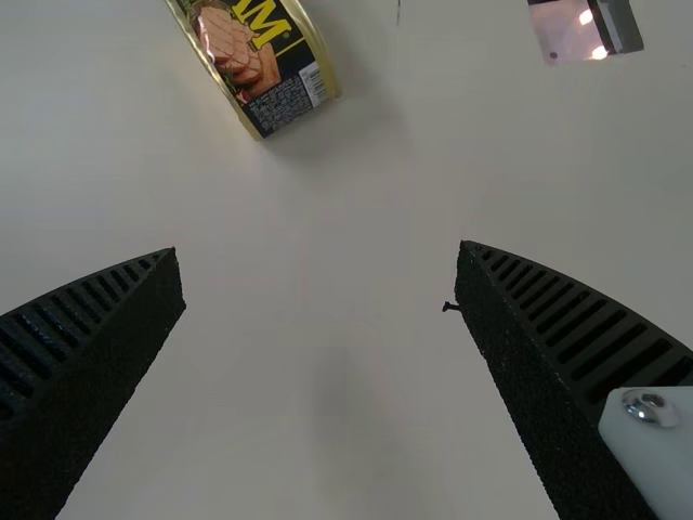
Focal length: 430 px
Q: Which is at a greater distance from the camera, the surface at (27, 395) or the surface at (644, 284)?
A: The surface at (644, 284)
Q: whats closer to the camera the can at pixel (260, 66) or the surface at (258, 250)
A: The can at pixel (260, 66)
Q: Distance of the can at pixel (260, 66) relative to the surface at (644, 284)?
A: 202 mm
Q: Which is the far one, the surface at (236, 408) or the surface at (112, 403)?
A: The surface at (236, 408)
